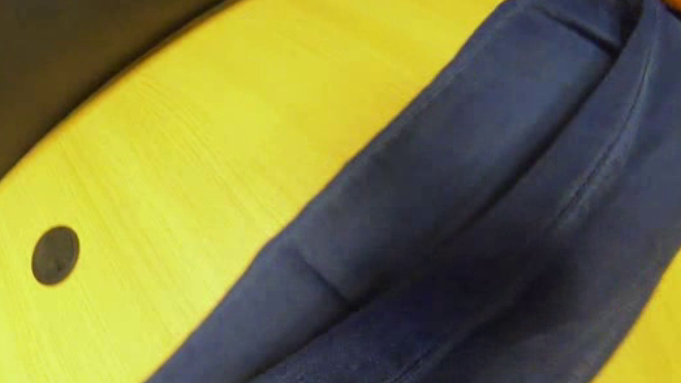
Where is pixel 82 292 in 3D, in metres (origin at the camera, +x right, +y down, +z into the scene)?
(-0.185, 0.079, 0.250)

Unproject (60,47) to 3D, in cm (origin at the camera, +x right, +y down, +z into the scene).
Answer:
(-21.4, -15.6, 28.0)

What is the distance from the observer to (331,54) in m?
0.333

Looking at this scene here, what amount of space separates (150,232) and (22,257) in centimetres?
13.0

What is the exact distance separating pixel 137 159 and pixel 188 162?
0.047 m

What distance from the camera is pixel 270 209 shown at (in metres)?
0.269

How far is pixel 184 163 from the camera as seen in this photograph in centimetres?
29.5

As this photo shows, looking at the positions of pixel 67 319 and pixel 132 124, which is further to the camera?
pixel 132 124

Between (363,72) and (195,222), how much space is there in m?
0.184

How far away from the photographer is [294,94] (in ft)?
1.034

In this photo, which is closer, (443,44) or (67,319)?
(67,319)

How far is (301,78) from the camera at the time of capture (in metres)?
0.323

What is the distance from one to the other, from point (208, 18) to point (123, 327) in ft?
1.108

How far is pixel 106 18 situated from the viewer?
0.298 metres

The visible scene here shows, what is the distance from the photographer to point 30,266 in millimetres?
263

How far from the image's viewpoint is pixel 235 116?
0.311 metres

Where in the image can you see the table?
(156, 163)

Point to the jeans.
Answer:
(455, 254)
